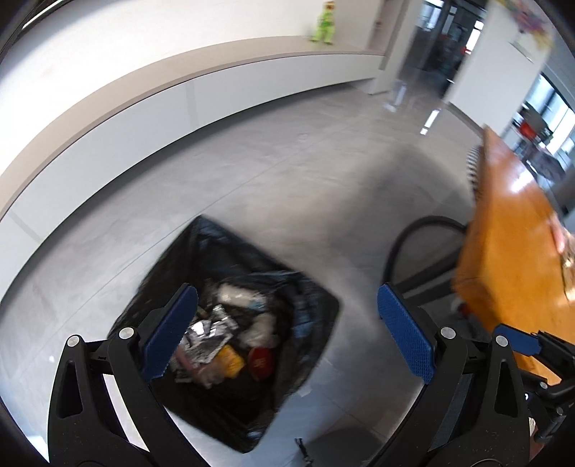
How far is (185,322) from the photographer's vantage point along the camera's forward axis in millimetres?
93

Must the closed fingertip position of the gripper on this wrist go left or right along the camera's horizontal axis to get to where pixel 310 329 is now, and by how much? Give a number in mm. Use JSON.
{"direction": "right", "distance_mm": 36}

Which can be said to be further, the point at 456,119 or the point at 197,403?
the point at 456,119

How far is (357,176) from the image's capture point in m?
0.83

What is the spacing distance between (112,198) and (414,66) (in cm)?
414.4

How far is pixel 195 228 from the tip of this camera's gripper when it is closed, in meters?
0.33

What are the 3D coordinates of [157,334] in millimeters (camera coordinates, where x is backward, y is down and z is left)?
(-68, 40, 50)

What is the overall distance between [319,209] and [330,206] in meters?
0.04

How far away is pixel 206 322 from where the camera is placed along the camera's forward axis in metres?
0.45

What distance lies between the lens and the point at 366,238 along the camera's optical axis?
2.265 feet

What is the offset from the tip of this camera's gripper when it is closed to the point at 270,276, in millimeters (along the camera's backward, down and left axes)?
(-241, 42, 29)

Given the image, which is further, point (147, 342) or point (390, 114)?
point (390, 114)

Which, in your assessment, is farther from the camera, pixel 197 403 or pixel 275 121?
pixel 275 121

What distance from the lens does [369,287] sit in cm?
60.9

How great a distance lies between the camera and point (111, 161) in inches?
17.31

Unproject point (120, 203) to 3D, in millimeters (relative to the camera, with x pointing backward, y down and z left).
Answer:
(-626, -98, 596)

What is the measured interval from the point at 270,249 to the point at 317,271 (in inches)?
5.82

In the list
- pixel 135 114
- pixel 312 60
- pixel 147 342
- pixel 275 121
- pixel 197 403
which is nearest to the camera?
pixel 147 342

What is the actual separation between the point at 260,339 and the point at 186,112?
2.076ft

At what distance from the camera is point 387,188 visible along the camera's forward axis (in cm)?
82.5

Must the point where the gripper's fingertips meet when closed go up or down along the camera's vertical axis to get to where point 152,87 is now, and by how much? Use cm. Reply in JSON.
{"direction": "up", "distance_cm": 39.5}

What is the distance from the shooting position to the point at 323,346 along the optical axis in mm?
317

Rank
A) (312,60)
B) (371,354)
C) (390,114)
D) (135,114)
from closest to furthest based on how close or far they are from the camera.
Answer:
(135,114) < (371,354) < (312,60) < (390,114)

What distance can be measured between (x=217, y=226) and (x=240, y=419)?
16.70 inches

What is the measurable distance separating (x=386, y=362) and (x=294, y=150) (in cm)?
81.2

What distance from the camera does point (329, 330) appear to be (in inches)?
12.91

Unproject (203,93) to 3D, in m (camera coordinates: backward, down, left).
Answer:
(-0.524, -0.396, 0.243)
